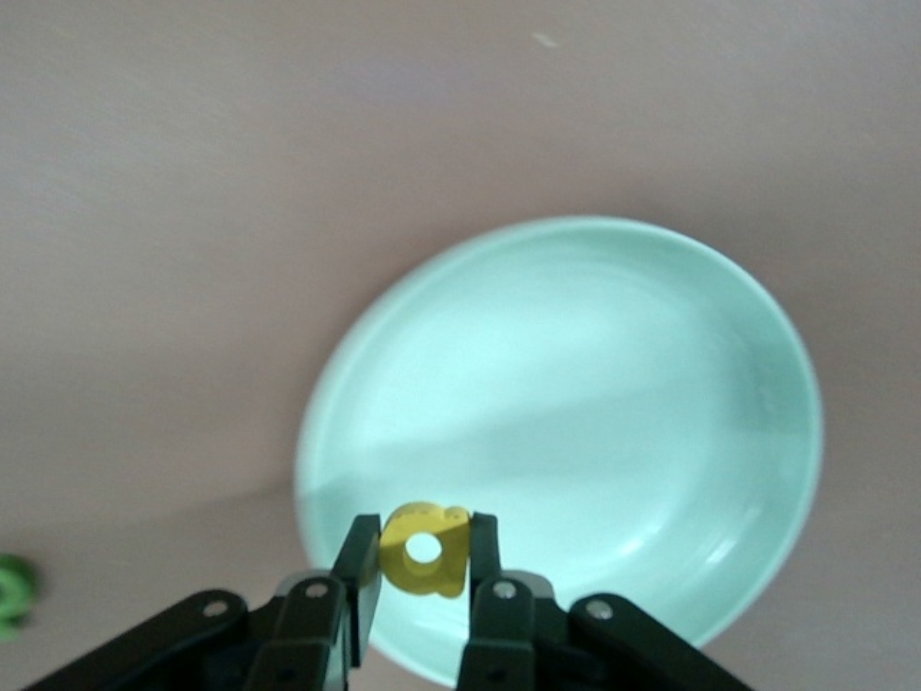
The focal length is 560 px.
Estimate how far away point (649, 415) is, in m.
0.23
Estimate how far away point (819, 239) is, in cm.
22.1
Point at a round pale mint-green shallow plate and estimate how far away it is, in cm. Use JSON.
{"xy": [586, 380], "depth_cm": 22.0}
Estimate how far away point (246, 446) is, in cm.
21.7
